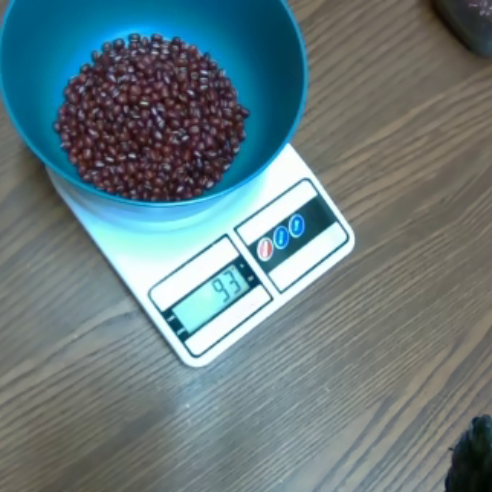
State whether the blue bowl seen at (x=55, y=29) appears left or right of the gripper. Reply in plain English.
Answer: Pretty sure it's left.
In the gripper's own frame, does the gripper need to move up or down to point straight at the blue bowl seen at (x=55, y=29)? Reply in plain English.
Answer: In the gripper frame, pointing straight at the blue bowl seen at (x=55, y=29) requires the gripper to move up.
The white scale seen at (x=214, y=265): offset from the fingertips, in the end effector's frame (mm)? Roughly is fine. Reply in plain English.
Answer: Go 7mm to the left, 66mm down and 229mm forward.
